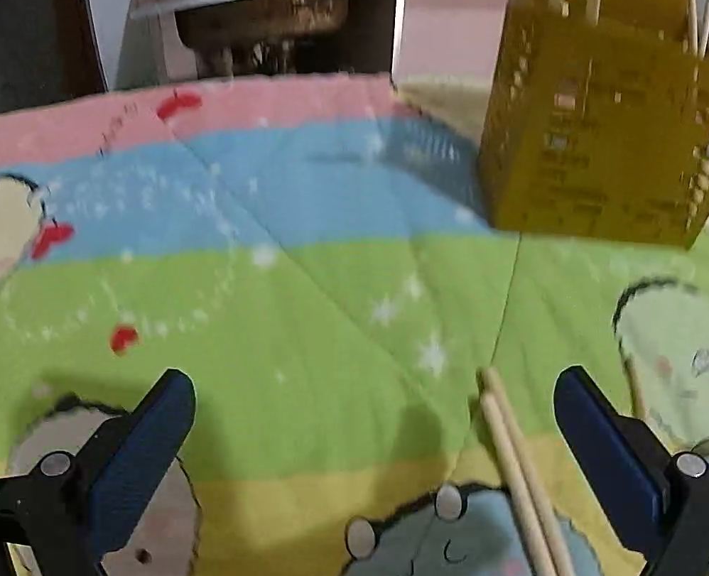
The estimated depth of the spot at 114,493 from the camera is 0.068 metres.
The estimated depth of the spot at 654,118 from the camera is 0.174 metres.
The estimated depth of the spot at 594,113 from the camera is 0.180 metres.
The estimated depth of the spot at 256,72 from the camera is 1.263 metres.
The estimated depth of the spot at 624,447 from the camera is 0.072 metres.
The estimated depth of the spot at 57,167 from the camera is 0.271 metres.
